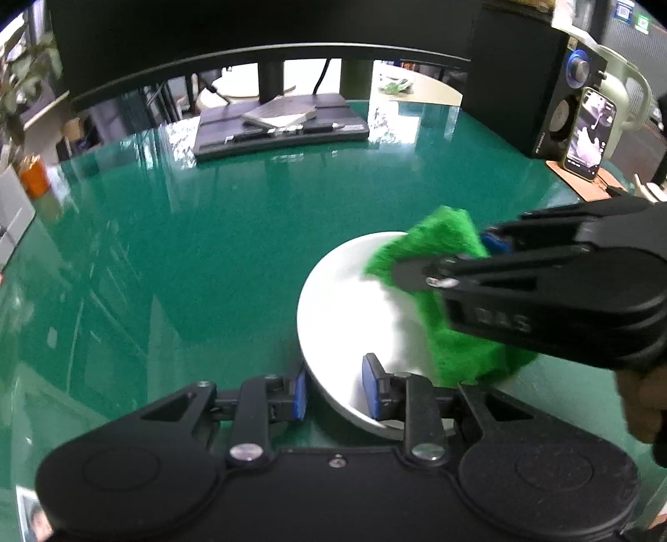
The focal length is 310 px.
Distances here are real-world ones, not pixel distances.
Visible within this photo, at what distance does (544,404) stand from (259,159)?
36.7 cm

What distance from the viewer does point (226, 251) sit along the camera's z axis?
0.239 metres

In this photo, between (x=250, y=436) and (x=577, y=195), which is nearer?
(x=250, y=436)

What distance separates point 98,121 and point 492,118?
1.917m

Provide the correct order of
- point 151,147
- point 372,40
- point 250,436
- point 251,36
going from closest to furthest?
point 250,436, point 251,36, point 372,40, point 151,147

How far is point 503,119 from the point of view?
42.1cm

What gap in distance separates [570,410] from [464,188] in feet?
0.830

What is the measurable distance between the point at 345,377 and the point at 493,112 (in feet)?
1.765

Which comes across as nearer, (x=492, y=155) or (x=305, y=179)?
(x=305, y=179)

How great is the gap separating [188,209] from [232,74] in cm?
84.7

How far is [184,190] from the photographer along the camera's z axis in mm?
292

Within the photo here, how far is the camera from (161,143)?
0.370 meters

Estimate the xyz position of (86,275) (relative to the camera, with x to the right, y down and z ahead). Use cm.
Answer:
(-23.5, -1.2, 21.8)

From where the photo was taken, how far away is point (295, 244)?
0.808ft

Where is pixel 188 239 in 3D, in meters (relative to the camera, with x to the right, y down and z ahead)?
(-0.132, -0.042, 0.247)

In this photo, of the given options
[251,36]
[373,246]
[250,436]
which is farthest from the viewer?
[251,36]

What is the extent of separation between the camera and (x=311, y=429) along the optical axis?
158 millimetres

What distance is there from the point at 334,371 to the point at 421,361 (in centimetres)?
5.3

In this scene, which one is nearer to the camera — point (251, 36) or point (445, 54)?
point (251, 36)

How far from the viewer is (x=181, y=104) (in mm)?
2116

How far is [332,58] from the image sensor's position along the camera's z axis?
300mm

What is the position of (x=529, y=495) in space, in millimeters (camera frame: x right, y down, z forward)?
(36, 39, 40)

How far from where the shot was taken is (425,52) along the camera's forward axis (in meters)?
0.311
